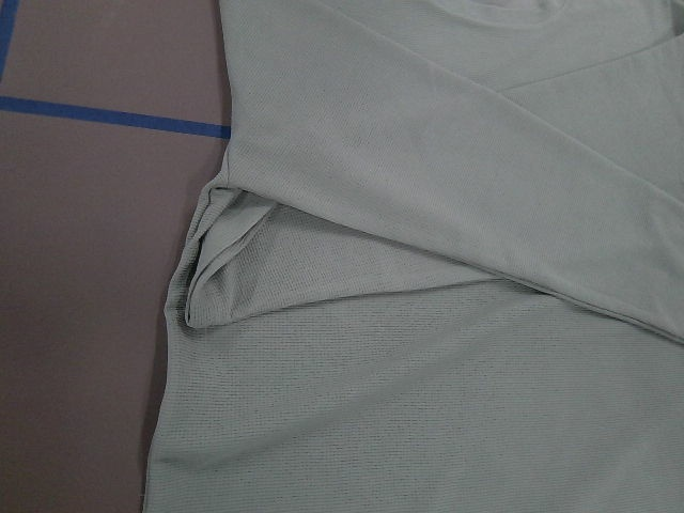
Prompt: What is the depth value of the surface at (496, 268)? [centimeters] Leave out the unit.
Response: 38.1

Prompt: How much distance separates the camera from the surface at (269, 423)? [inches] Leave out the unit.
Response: 12.4

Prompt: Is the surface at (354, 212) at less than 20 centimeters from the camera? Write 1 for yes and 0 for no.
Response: 0

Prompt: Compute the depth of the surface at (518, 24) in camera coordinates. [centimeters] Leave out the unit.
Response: 45.6

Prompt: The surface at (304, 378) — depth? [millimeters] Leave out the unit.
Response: 327

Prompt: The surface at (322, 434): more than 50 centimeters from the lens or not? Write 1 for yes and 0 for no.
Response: 0

